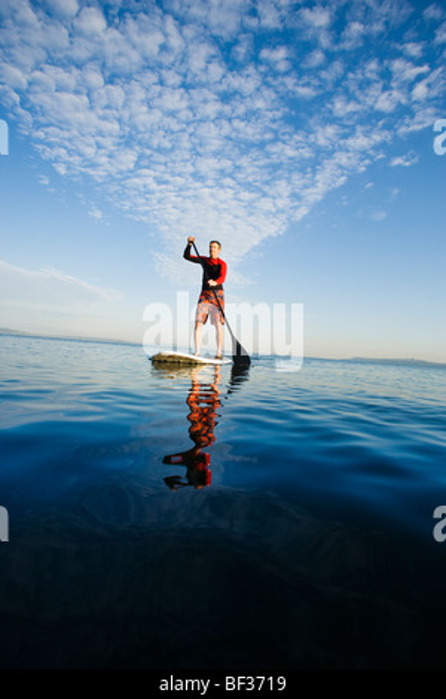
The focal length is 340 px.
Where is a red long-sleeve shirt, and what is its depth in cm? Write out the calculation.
Pixel: (208, 268)
Endpoints: (186, 249), (223, 281)
Apparent span = sqrt((223 - 186)^2 + (281 - 249)^2) = 49 px
Physical span: about 68.2 cm
Depth = focal length * physical span / apparent span = 340 * 68.2 / 49 = 473.2 cm
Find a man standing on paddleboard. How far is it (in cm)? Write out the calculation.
Pixel: (210, 293)
Endpoints: (210, 243), (216, 357)
Apparent span = sqrt((216 - 210)^2 + (357 - 243)^2) = 114 px
Physical span: about 157.8 cm
Depth = focal length * physical span / apparent span = 340 * 157.8 / 114 = 470.6 cm
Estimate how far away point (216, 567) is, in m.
1.28
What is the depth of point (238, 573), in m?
1.27
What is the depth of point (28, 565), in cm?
126.6
